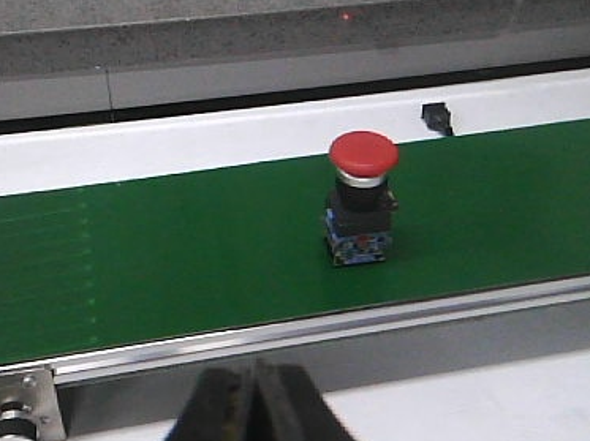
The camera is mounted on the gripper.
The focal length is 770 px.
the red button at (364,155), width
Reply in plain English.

roughly 36 millimeters

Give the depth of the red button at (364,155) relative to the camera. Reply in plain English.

It's 426 millimeters away.

